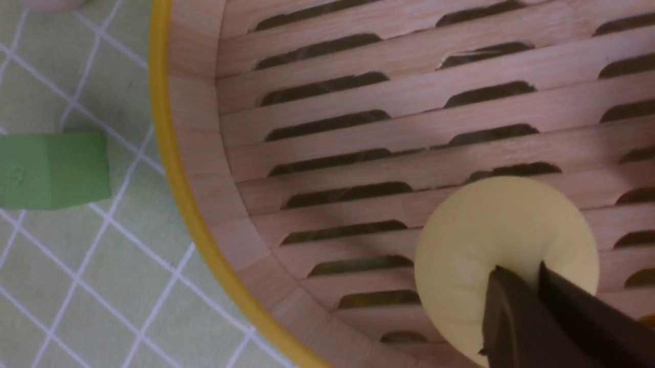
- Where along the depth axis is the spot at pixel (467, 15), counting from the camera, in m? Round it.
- around 0.17 m
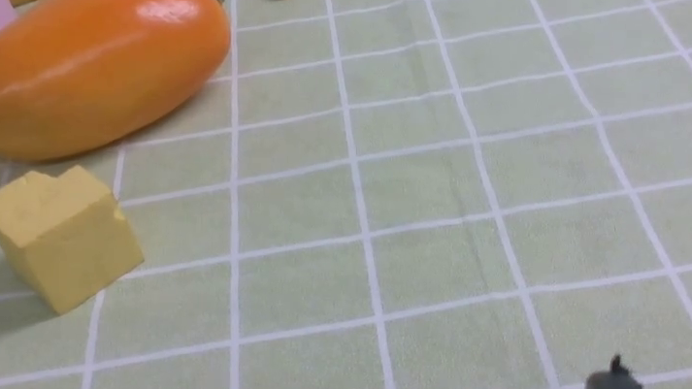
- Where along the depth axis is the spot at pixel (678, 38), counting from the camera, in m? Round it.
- around 0.37 m
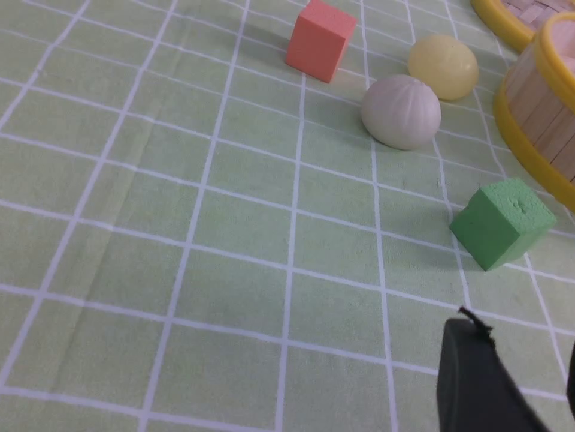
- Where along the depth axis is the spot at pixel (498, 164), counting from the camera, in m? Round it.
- around 0.37 m
